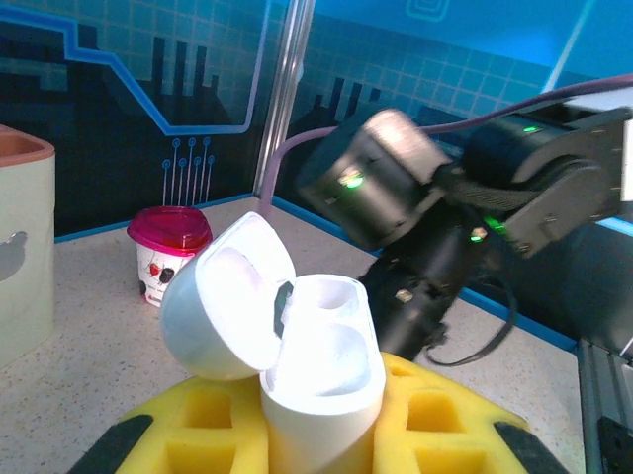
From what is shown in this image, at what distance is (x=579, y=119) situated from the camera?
21.5cm

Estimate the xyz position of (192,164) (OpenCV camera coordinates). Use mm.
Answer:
(-246, -143, 761)

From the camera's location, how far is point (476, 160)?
23.4 cm

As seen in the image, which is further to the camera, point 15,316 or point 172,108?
point 172,108

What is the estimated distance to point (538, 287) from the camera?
695 mm

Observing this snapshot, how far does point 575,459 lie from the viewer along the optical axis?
1.398 ft

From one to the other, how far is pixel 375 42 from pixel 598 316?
64.2 cm

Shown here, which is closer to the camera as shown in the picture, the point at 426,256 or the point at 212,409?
the point at 212,409

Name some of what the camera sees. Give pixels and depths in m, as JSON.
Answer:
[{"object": "case", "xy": [321, 370], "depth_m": 0.066}]

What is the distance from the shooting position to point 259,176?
3.060 feet

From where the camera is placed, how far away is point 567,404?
0.508 metres

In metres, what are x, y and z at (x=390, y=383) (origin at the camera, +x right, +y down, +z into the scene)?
(0.014, 0.027, 0.071)

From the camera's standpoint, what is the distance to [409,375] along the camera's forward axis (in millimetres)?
74

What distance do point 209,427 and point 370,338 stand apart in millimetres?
34

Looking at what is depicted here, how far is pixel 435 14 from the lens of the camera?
0.678 meters

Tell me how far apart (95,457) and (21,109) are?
0.584m

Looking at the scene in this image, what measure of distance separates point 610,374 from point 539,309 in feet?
0.473

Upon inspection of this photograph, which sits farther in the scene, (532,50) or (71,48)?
(532,50)
